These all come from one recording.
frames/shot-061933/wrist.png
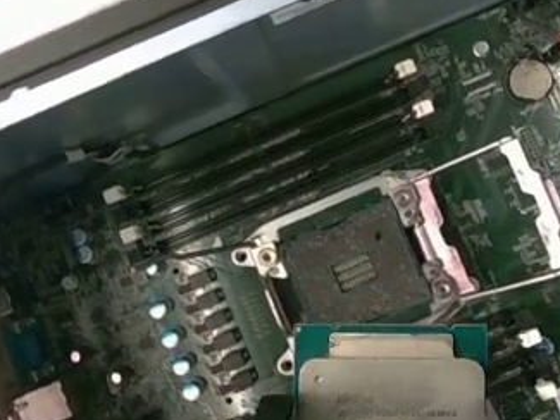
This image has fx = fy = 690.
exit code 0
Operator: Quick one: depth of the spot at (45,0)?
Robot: 371 millimetres
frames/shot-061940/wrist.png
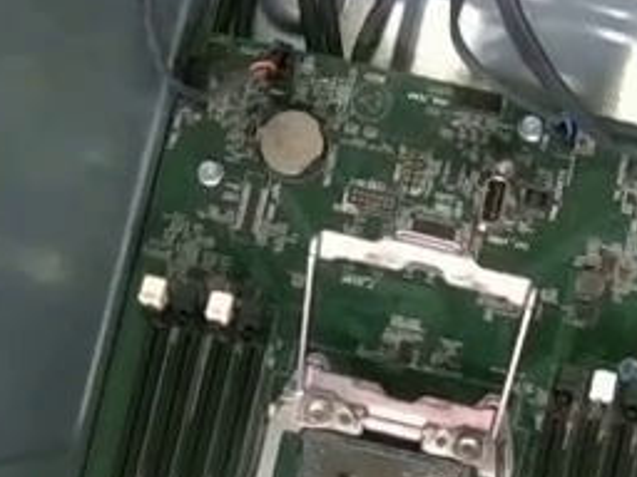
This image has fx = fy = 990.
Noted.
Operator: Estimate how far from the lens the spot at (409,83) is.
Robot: 311 millimetres
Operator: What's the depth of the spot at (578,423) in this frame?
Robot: 285 millimetres
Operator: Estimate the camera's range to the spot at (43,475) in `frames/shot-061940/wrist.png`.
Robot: 290 millimetres
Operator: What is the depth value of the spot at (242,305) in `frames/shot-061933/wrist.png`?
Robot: 332 millimetres
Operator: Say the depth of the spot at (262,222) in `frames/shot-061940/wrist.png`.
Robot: 313 millimetres
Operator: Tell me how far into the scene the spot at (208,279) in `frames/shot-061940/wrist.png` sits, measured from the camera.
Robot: 313 millimetres
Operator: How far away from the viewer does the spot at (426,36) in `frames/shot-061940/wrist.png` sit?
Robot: 327 millimetres
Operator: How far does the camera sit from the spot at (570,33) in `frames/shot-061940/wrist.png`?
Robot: 319 millimetres
